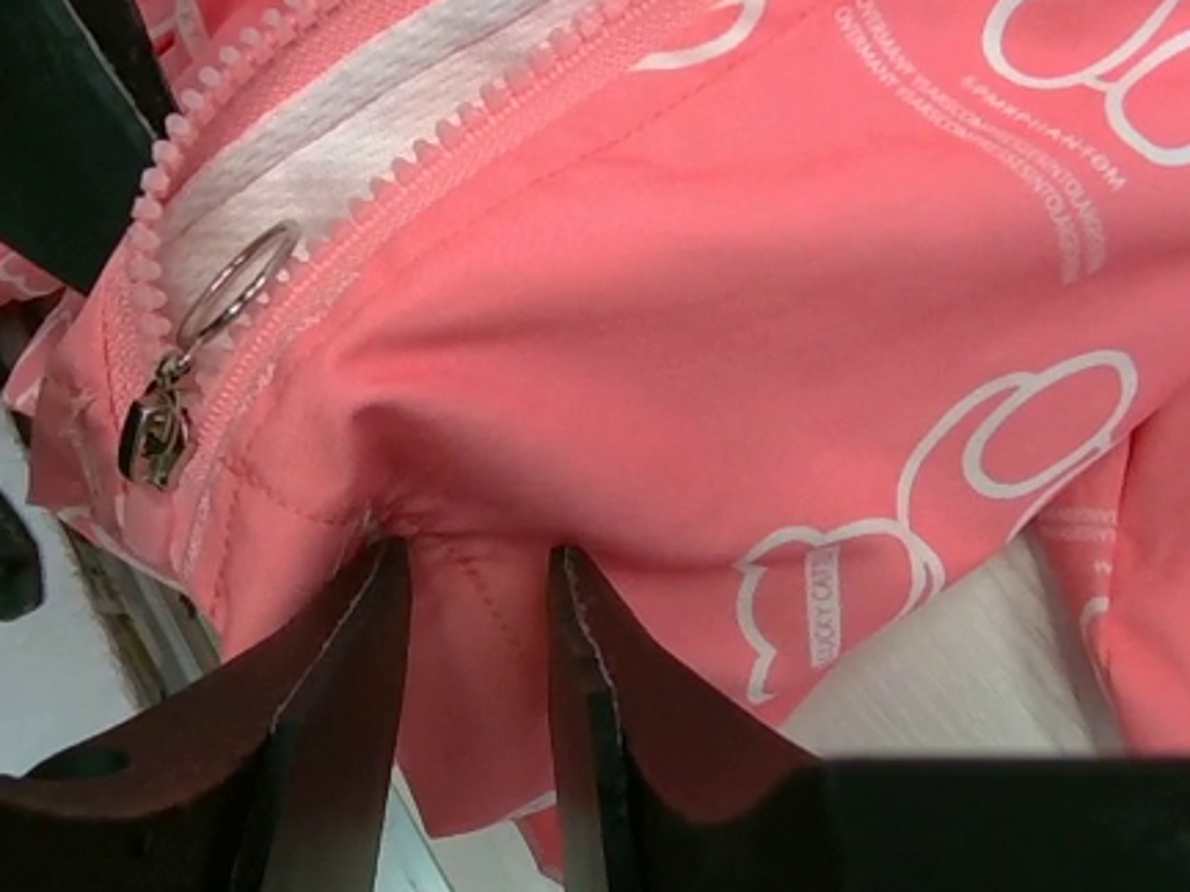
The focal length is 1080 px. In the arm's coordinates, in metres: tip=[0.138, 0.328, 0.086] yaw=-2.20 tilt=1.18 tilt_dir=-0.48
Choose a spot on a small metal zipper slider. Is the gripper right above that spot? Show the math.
Small metal zipper slider: at (155, 425)
Spot straight below the gripper: (476, 574)
Error right in the picture: about -0.025 m
Error up in the picture: about 0.014 m
Picture right, in the arm's axes = (cos(yaw), sin(yaw)) = (cos(-2.20), sin(-2.20)) = (-0.589, -0.808)
Picture up, in the arm's axes = (-sin(yaw), cos(yaw)) = (0.808, -0.589)
Move = error right * picture right + error up * picture up = -0.025 * (-0.589, -0.808) + 0.014 * (0.808, -0.589) = (0.026, 0.012) m
New position = tip + move = (0.138, 0.328) + (0.026, 0.012) = (0.164, 0.340) m
Distance to move = sqrt(0.026^2 + 0.012^2) = 0.029 m
Lined up (within 0.02 m)? 0.029 >= 0.02, so no
